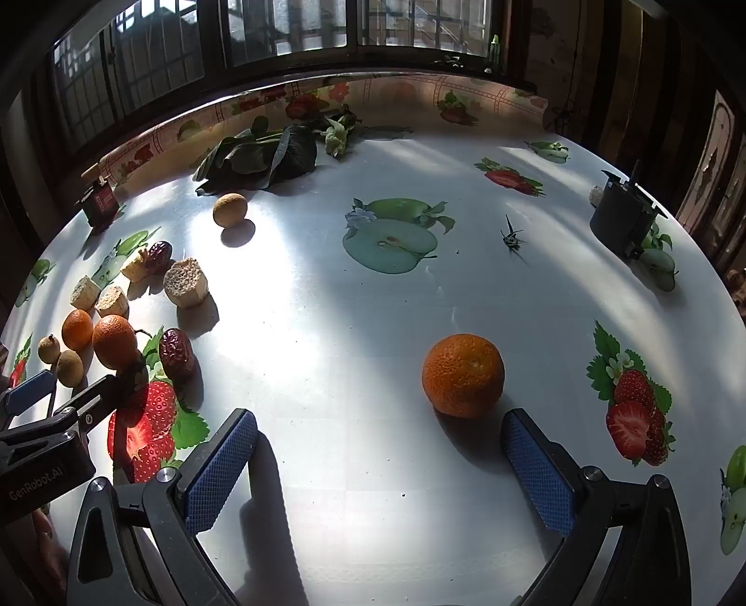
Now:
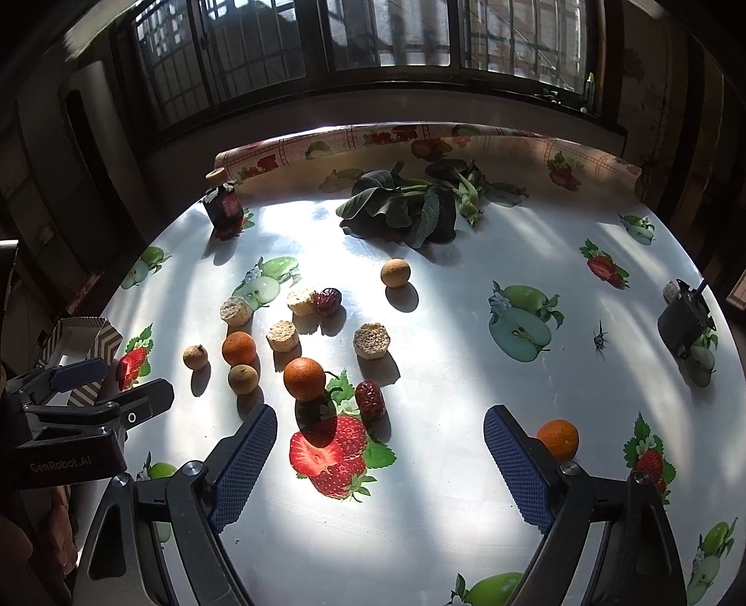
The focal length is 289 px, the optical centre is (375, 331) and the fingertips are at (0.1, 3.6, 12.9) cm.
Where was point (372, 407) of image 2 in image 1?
[170, 359]
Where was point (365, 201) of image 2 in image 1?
[214, 155]
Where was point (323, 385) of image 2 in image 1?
[133, 346]
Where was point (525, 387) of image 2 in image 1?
[400, 305]
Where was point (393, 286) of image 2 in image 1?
[230, 226]
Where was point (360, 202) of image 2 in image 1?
[210, 159]
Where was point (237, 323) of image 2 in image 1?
[84, 305]
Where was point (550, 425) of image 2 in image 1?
[442, 344]
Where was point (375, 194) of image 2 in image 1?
[222, 146]
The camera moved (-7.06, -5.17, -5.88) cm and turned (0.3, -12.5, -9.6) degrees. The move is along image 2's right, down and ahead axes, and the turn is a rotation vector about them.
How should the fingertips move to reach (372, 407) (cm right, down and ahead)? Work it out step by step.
Match in image 1: (170, 359)
Lens distortion: too large to triangulate
Estimated depth ≈ 19.1 cm
Right of the camera = (x − centre x) × depth / focal length = (372 − 375) × 19.1 / 289 = -0.2 cm
Down from the camera = (y − centre y) × depth / focal length = (407 − 331) × 19.1 / 289 = 5.0 cm
From the fingertips = (right, down, depth) − fingertips = (-0.2, 5.0, 19.1) − (0.1, 3.6, 12.9) = (-0.3, 1.4, 6.2) cm
Between the fingers? no
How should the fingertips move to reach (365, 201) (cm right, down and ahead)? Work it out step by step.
Match in image 1: (214, 155)
Lens distortion: too large to triangulate
Estimated depth ≈ 31.2 cm
Right of the camera ≈ -1.1 cm
Down from the camera ≈ -15.2 cm
From the fingertips = (right, down, depth) − fingertips = (-1.1, -15.2, 31.2) − (0.1, 3.6, 12.9) = (-1.2, -18.8, 18.3) cm
Between the fingers? no
